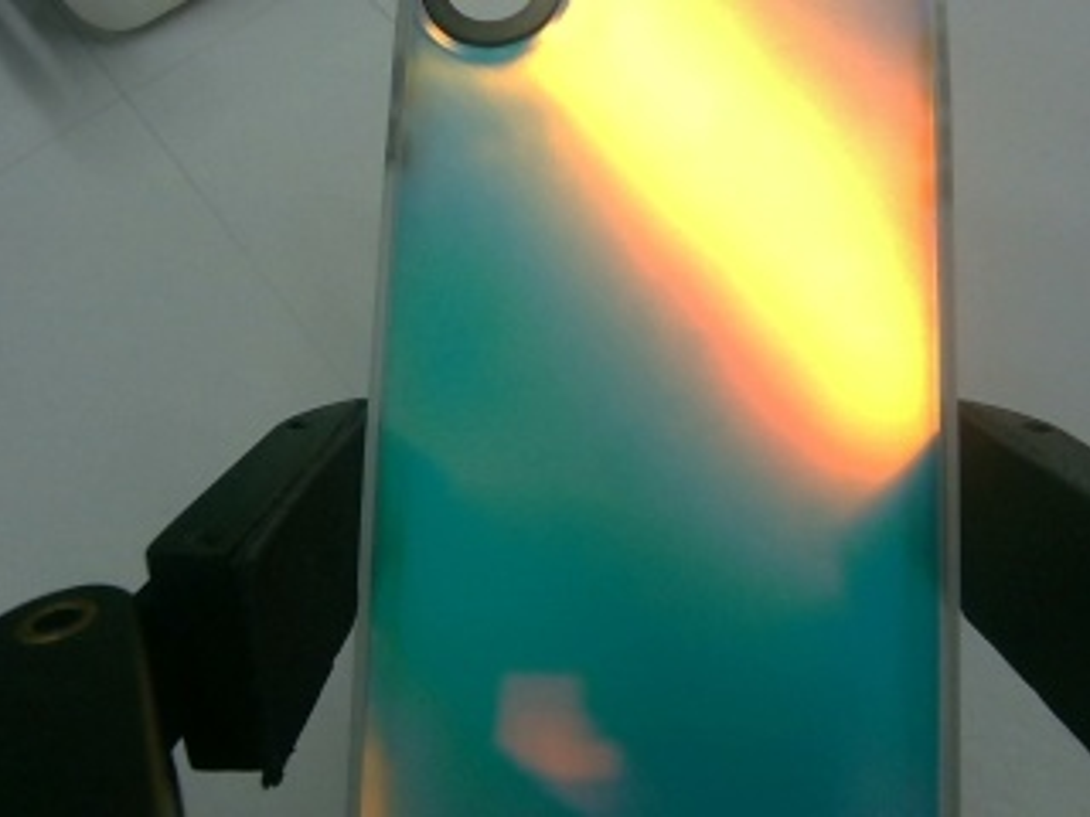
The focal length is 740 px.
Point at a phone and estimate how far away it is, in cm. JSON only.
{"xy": [659, 604], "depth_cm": 8.1}
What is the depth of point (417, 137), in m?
0.086
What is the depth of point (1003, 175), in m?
0.209
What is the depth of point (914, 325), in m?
0.084
